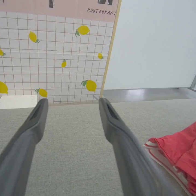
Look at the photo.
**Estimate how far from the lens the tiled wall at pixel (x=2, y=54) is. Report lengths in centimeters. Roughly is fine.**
approx. 62 cm

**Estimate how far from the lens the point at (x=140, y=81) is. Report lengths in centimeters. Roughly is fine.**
approx. 137 cm

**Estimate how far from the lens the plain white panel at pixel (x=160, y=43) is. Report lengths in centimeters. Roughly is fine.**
approx. 124 cm

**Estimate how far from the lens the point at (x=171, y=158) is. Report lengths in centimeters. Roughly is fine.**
approx. 27 cm

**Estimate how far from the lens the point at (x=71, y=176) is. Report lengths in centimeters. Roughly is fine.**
approx. 20 cm

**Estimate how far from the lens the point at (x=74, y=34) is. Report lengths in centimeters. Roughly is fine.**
approx. 74 cm

